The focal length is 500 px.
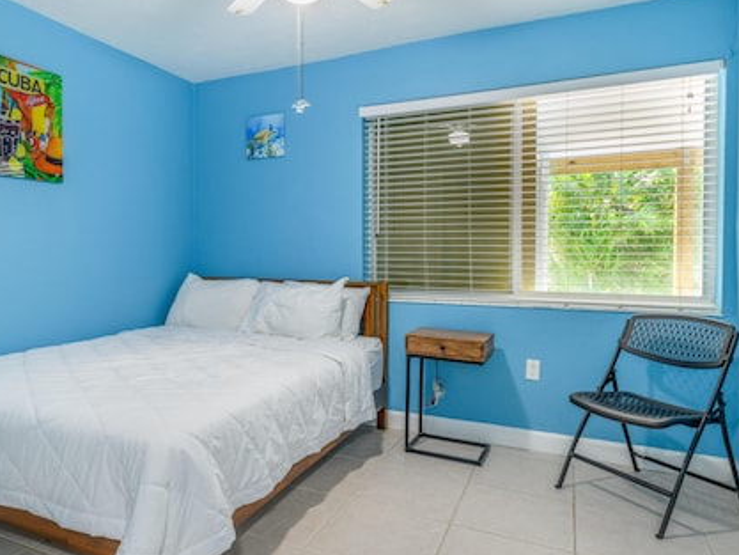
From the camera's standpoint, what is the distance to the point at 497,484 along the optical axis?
254 cm

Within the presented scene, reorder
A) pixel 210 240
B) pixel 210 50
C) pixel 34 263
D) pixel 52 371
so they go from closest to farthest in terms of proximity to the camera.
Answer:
pixel 52 371 < pixel 34 263 < pixel 210 50 < pixel 210 240

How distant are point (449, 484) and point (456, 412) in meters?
0.65

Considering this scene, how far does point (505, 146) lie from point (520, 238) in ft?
1.78

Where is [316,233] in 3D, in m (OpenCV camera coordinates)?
(-0.37, -0.31, 3.41)

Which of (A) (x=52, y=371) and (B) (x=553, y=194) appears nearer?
(A) (x=52, y=371)

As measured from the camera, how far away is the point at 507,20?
2845 mm

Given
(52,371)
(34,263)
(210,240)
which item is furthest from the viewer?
(210,240)

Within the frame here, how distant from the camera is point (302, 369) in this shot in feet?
7.43

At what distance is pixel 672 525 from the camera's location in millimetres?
2206

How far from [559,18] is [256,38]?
1.71 metres

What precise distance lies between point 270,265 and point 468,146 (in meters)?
1.55

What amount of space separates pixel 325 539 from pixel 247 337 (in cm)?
125

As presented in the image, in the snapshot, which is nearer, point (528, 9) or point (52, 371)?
point (52, 371)

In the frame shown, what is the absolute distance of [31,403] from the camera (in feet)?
5.41

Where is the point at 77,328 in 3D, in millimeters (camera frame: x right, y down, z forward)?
(-1729, 302, 2837)

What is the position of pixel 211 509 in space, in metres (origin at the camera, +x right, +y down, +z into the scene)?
(-0.47, 0.68, 1.48)

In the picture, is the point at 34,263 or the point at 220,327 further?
the point at 220,327

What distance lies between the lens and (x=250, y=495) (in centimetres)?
176

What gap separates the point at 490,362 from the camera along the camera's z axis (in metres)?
3.02

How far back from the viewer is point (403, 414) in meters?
3.23

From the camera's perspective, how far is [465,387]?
3089mm

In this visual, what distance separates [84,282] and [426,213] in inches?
83.9
